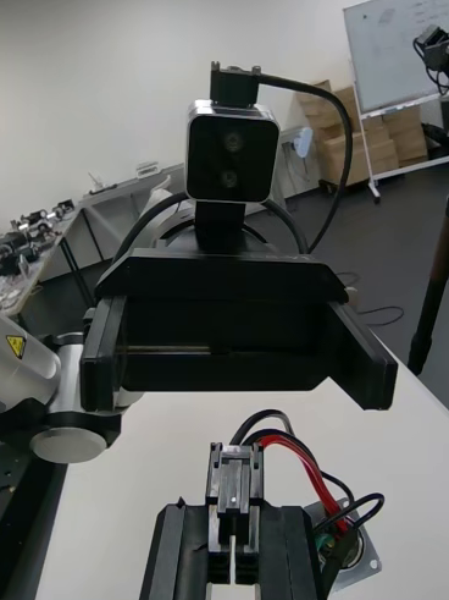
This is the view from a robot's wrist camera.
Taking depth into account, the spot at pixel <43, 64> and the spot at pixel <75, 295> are 222.6 cm apart.
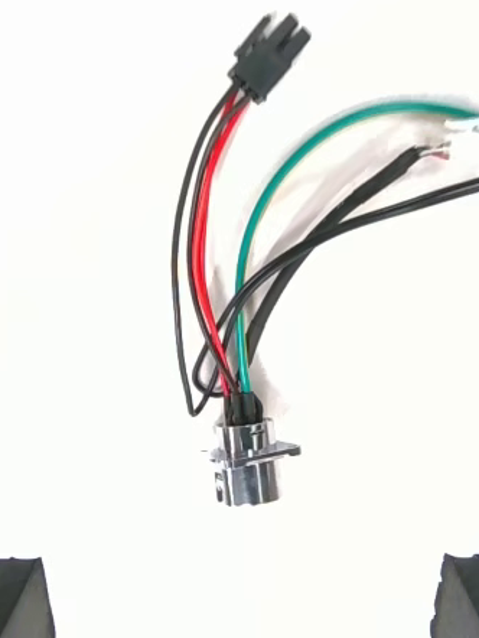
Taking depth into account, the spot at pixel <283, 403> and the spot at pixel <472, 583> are 13.5 cm apart.
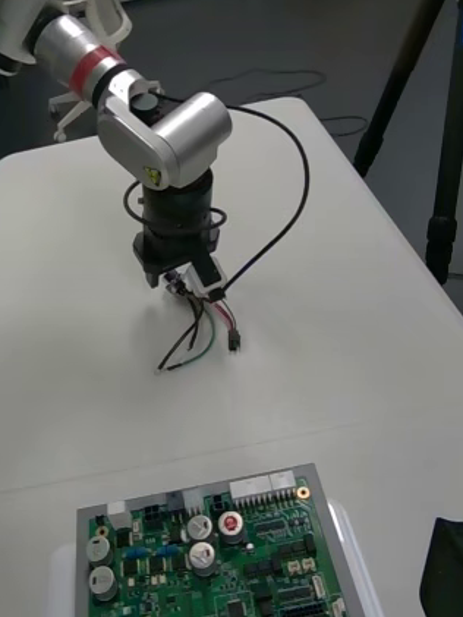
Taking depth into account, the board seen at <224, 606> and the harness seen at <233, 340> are 40.4 cm apart.
